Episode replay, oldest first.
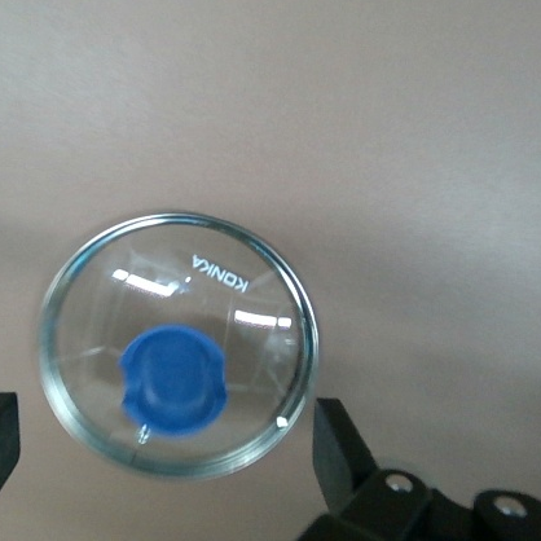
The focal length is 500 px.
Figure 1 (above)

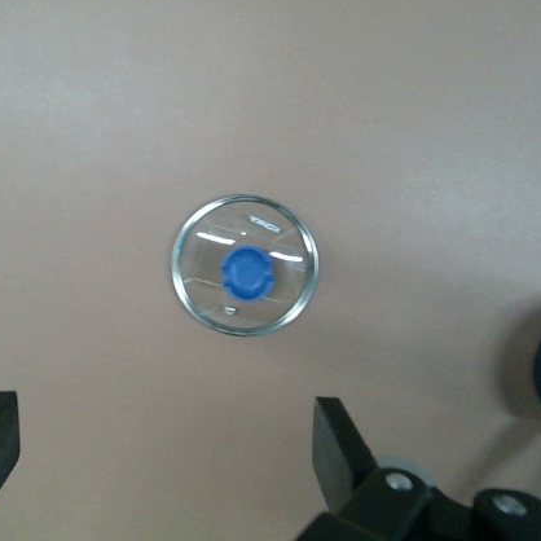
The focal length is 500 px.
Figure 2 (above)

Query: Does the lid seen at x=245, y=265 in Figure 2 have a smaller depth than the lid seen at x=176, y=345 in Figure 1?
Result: No
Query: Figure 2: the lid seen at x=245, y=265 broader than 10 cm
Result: Yes
